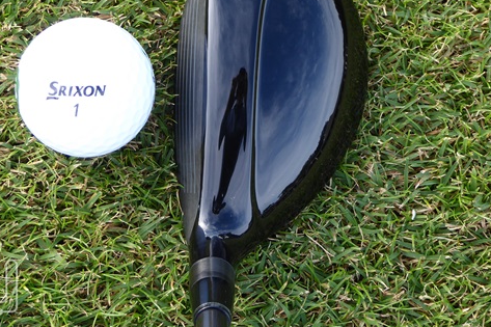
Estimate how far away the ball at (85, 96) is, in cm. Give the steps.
Edge pixels: (15, 89), (155, 89)
Real span ≈ 4.3 cm
Apparent span = 155 − 15 = 140 px
Focal length ≈ 2020 px
Depth = focal length × real span / apparent span = 2020 × 4.3 / 140 = 62.0 cm
